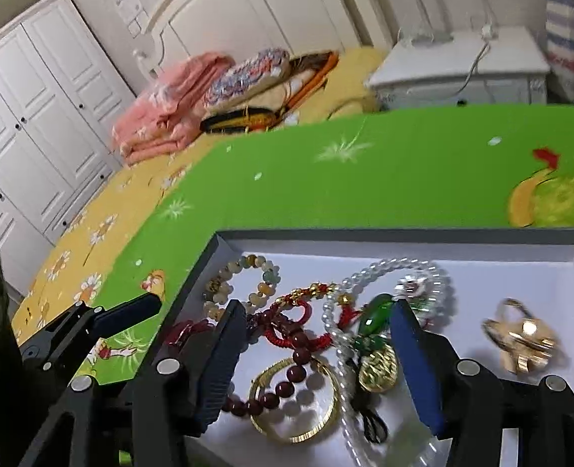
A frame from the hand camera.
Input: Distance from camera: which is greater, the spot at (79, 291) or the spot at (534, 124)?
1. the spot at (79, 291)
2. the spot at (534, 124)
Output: 1.
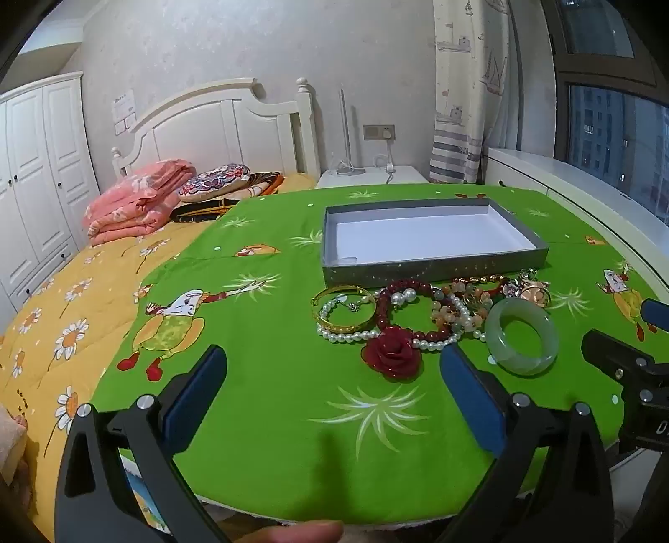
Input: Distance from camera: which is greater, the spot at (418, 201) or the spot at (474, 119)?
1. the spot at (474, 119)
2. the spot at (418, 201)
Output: 1.
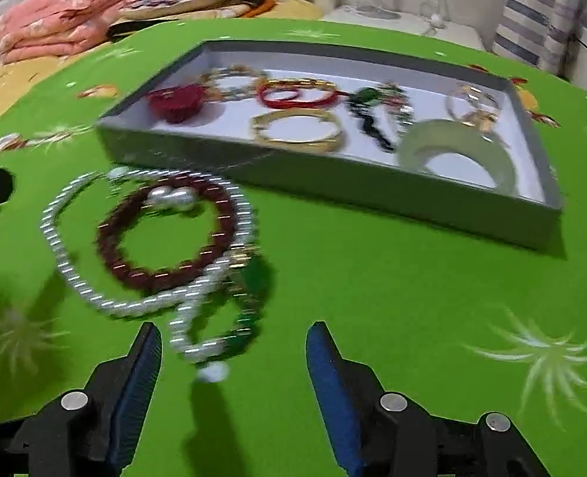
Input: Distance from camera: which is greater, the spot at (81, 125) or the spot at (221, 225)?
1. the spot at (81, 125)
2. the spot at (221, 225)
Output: 1.
